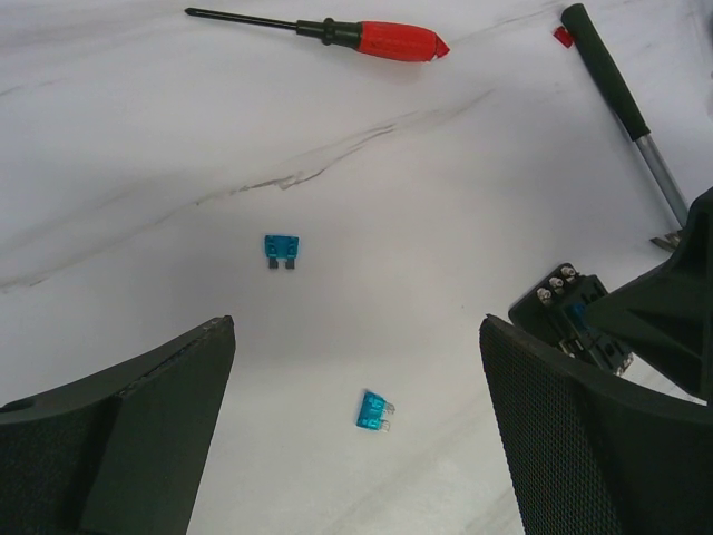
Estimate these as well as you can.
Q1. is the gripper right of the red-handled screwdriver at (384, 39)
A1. No

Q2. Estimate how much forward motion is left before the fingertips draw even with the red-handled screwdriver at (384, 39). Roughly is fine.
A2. Roughly 225mm

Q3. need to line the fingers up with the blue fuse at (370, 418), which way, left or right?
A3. Right

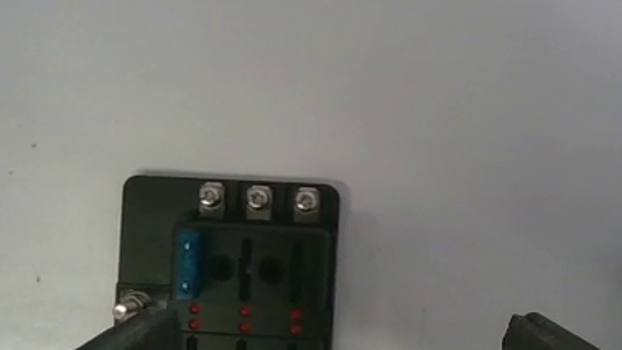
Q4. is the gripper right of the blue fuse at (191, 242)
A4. Yes

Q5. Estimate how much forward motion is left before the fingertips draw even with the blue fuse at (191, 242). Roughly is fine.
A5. Roughly 38mm

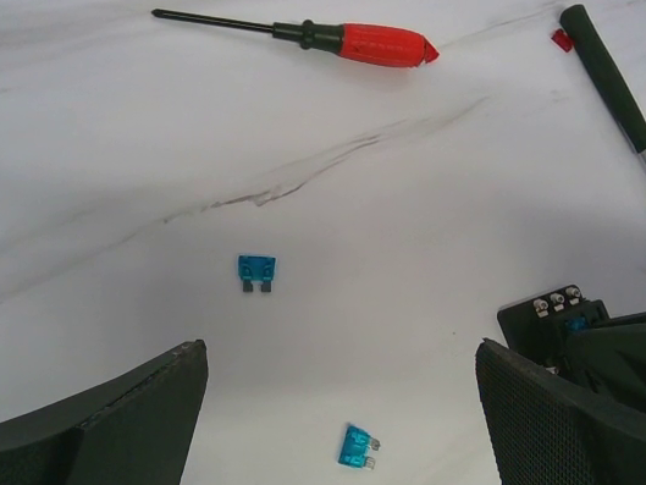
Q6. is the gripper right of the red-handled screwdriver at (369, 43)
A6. No

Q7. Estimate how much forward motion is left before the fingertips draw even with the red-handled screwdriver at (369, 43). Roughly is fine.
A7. Roughly 224mm

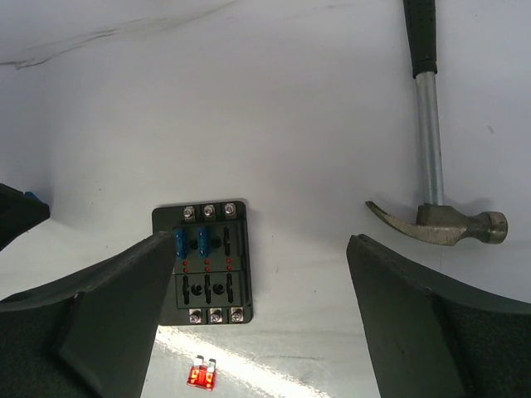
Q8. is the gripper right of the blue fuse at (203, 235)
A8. Yes

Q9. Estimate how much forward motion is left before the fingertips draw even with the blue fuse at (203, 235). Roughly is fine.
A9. Roughly 36mm

